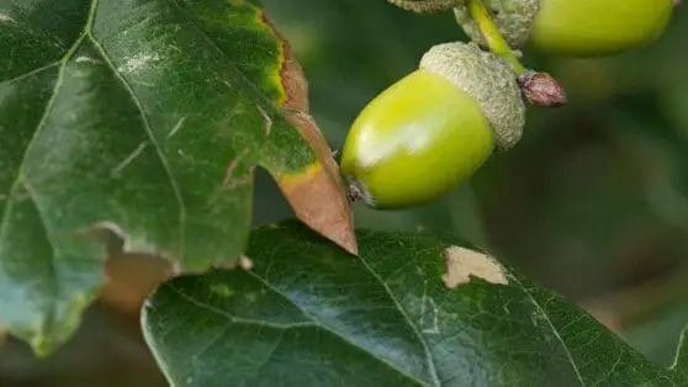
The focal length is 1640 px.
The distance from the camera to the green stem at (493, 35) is 21.9 centimeters.
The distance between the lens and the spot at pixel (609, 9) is 22.5 centimeters.
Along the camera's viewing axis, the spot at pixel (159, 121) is 19.6 centimeters out.
